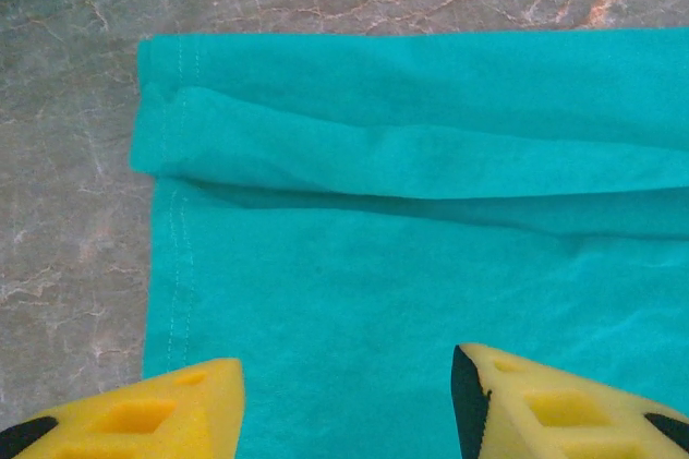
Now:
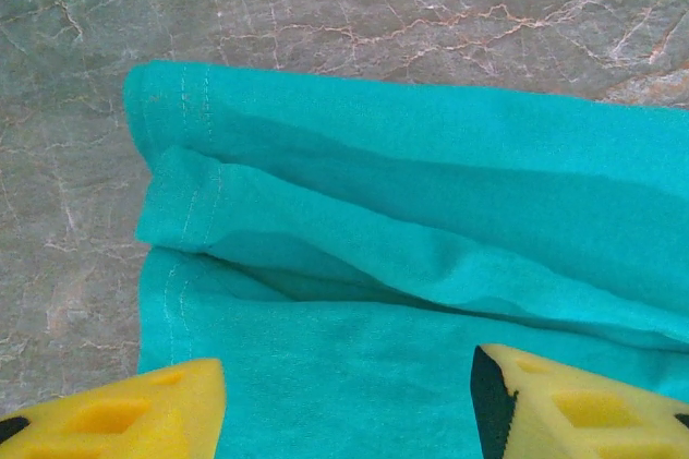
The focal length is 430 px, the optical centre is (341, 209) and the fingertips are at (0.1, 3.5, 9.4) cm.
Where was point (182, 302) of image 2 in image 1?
[184, 221]
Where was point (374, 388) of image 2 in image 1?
[344, 281]
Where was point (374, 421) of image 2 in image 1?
[347, 310]
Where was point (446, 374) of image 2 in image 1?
[402, 263]
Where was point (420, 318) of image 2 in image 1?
[375, 219]
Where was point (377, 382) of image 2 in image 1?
[346, 275]
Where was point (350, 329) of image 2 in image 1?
[319, 230]
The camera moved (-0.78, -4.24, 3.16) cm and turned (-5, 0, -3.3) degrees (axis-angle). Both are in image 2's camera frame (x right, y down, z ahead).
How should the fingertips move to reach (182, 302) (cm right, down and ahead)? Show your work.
Match in image 1: (184, 221)
Lens distortion: small
Without the rotation = (184, 221) rotated by (5, 0, 3.3) degrees = (184, 174)
Shift in y = 174 - 302 = -128 px
Pixels from centre = 174 - 209 = -35 px
Depth = (focal length · move down - pixels from centre · move ahead) / shift = (430 · (-4.24) - (-35) · 3.16) / (-128) = (-1823.2 - (-110.6)) / (-128) = -1712.6 / (-128) = 13.4 cm
Right of the camera = (x - centre x) · depth / focal length = (182 - 341) · 13.4 / 430 = -5.0 cm
Down from the camera = (y - centre y) · depth / focal length = (302 - 209) · 13.4 / 430 = 2.9 cm
Offset = (right, down, depth) - fingertips = (-5.0, 2.9, 13.4) - (0.1, 3.5, 9.4) = (-5.1, -0.6, 4.0) cm
Between the fingers? no
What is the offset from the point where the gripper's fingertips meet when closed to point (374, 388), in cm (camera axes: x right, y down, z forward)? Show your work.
Match in image 1: (344, 281)
Lens distortion: small
Without the rotation = (344, 281) rotated by (5, 0, 3.3) degrees = (341, 243)
Shift in y = 243 - 388 = -145 px
Pixels from centre = 243 - 209 = 34 px
Depth = (focal length · move down - pixels from centre · move ahead) / shift = (430 · (-4.24) - 34 · 3.16) / (-145) = (-1823.2 - 107.44) / (-145) = -1930.64 / (-145) = 13.3 cm
Right of the camera = (x - centre x) · depth / focal length = (374 - 341) · 13.3 / 430 = 1.0 cm
Down from the camera = (y - centre y) · depth / focal length = (388 - 209) · 13.3 / 430 = 5.5 cm
Offset = (right, down, depth) - fingertips = (1.0, 5.5, 13.3) - (0.1, 3.5, 9.4) = (0.9, 2.0, 3.9) cm
Between the fingers? no
